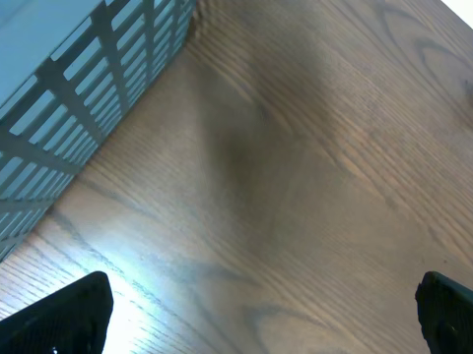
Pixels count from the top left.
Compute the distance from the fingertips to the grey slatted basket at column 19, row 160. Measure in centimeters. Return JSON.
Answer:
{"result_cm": 17}
